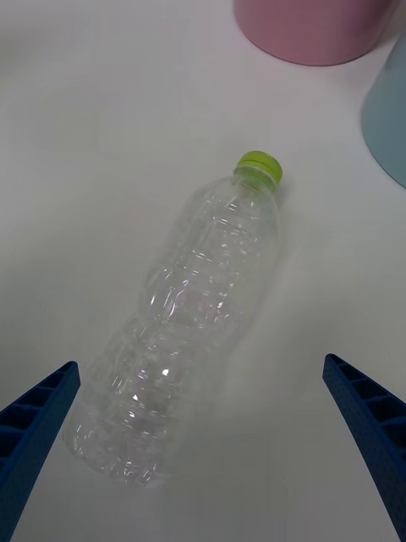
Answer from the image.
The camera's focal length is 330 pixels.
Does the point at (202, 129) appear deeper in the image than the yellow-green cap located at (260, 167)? Yes
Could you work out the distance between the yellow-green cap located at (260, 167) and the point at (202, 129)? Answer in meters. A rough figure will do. Approximately 0.09 meters.
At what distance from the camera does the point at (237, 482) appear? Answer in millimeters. It's 197 millimeters away.
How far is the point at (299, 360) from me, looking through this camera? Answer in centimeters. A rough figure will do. About 22 centimeters.
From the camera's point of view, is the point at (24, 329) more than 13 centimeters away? Yes
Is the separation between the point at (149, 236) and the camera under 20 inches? Yes
